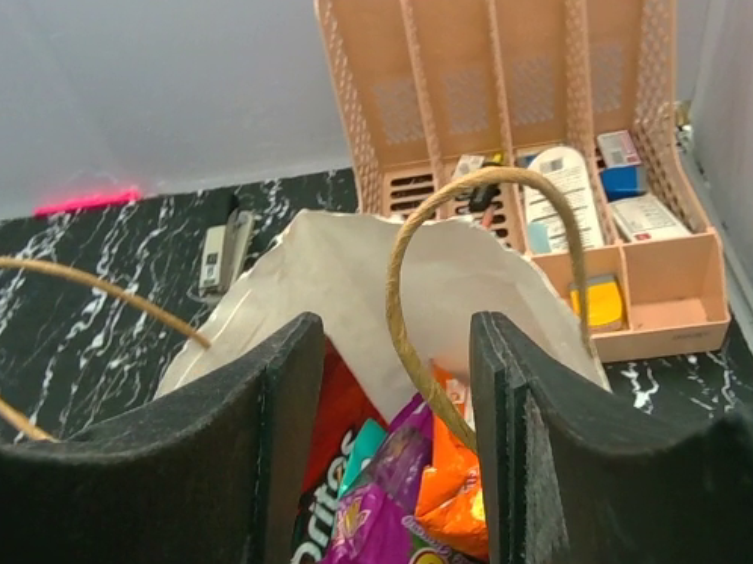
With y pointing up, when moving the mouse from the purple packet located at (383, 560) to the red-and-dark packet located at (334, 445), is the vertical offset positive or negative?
positive
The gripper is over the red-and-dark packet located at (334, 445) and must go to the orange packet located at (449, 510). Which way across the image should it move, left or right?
right
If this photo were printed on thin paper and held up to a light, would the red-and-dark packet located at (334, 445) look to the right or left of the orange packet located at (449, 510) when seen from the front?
left
